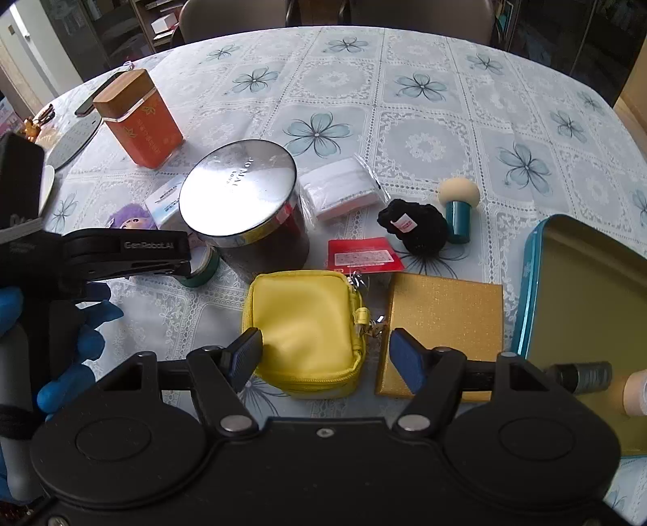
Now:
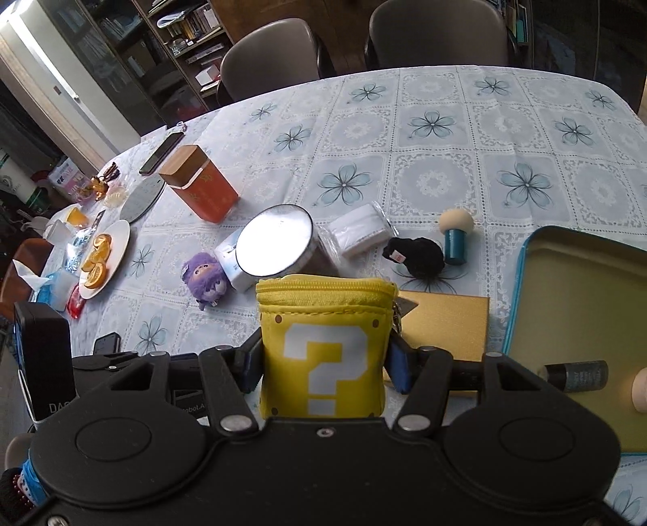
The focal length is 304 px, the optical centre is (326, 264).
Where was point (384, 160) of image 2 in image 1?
[367, 114]
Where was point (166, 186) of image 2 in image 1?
[101, 125]
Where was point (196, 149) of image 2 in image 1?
[142, 73]
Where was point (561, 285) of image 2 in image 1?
[564, 280]
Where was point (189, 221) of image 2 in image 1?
[121, 166]
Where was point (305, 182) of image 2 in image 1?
[268, 127]
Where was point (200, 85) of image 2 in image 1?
[155, 33]
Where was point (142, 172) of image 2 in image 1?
[77, 113]
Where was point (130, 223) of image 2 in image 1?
[56, 169]
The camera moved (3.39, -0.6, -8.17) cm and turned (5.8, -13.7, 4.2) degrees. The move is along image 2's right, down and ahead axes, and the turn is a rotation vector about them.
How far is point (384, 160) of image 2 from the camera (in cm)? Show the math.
Same point in image 1: (367, 114)
Lens distortion: too large to triangulate
Depth ≈ 41.6 cm
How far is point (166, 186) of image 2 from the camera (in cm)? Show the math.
Same point in image 1: (101, 125)
Lens distortion: too large to triangulate
Depth ≈ 61.4 cm
